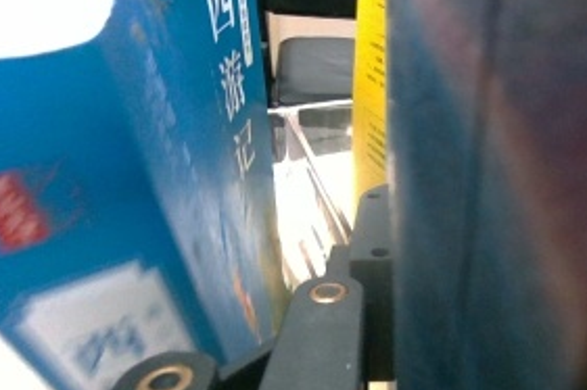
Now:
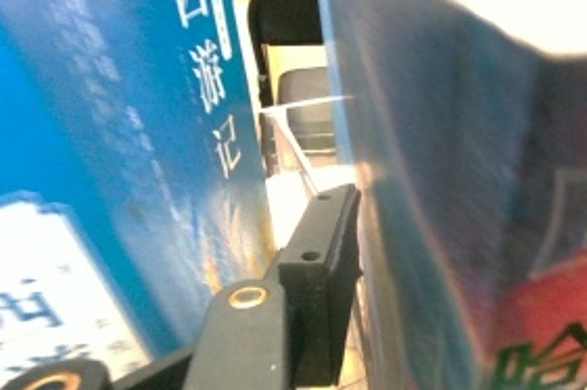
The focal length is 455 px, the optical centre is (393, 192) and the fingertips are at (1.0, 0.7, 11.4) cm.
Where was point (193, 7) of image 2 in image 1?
[223, 21]
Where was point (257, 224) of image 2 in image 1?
[265, 218]
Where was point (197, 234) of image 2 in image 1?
[225, 245]
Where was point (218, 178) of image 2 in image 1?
[236, 181]
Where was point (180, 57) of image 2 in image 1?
[211, 72]
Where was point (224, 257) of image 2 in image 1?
[243, 260]
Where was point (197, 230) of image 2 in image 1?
[225, 241]
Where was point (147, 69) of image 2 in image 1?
[189, 95]
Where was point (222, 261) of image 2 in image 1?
[242, 265]
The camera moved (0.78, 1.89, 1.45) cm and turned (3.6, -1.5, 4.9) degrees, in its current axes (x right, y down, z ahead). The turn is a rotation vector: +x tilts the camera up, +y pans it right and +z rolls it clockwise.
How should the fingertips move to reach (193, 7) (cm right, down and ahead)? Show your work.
Same point in image 1: (223, 21)
Lens distortion: small
With the camera's turn undone = (223, 21) rotated by (-3.6, 1.5, -4.9) degrees = (227, 68)
Parallax in y = 68 − 7 = 61 px
Pixels from centre = 68 − 192 = -124 px
Depth = (focal length × move down − pixels from centre × move ahead) / parallax = (455 × 1.89 − (-124) × 1.45) / 61 = (859.95 − (-179.8)) / 61 = 1039.75 / 61 = 17.0 cm
Right of the camera = (x − centre x) × depth / focal length = (193 − 393) × 17.0 / 455 = -7.5 cm
Down from the camera = (y − centre y) × depth / focal length = (7 − 192) × 17.0 / 455 = -6.9 cm
Offset = (right, down, depth) − fingertips = (-7.5, -6.9, 17.0) − (1.0, 0.7, 11.4) = (-8.5, -7.6, 5.6) cm
If I closed now, would that point be between the fingertips? no
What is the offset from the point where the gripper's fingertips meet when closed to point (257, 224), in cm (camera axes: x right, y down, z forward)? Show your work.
Same point in image 1: (265, 218)
Lens distortion: small
With the camera's turn undone = (265, 218) rotated by (-3.6, 1.5, -4.9) degrees = (281, 257)
Parallax in y = 257 − 224 = 33 px
Pixels from centre = 257 − 192 = 65 px
Depth = (focal length × move down − pixels from centre × move ahead) / parallax = (455 × 1.89 − 65 × 1.45) / 33 = (859.95 − 94.25) / 33 = 765.7 / 33 = 23.2 cm
Right of the camera = (x − centre x) × depth / focal length = (257 − 393) × 23.2 / 455 = -6.9 cm
Down from the camera = (y − centre y) × depth / focal length = (224 − 192) × 23.2 / 455 = 1.6 cm
Offset = (right, down, depth) − fingertips = (-6.9, 1.6, 23.2) − (1.0, 0.7, 11.4) = (-7.9, 0.9, 11.8) cm
If I closed now, would that point be between the fingertips? no
